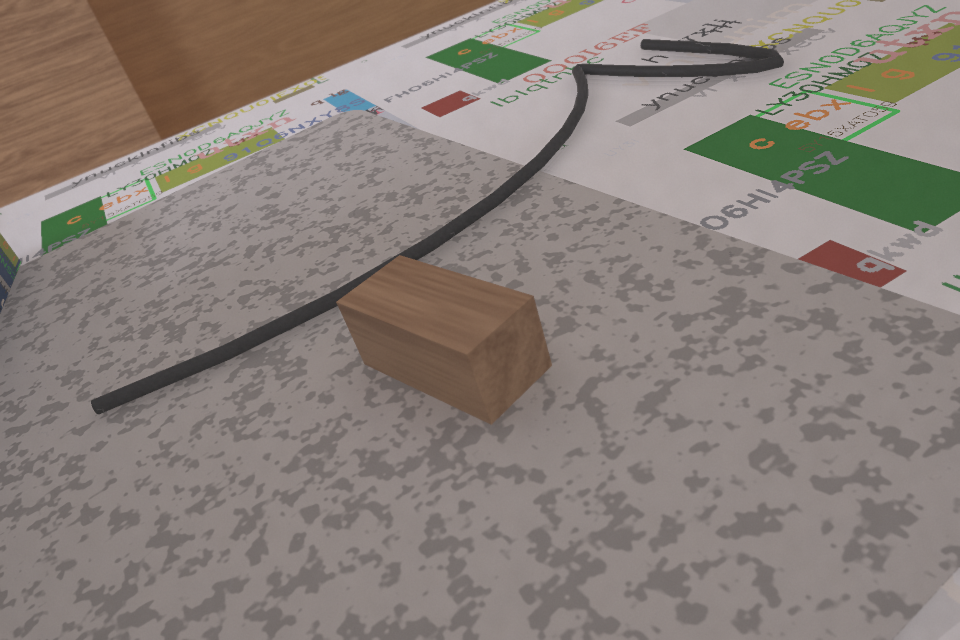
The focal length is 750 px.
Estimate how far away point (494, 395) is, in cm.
18.6
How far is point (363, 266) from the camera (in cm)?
27.2
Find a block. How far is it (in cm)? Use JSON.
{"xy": [448, 335], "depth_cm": 18.3}
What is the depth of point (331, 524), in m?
0.176
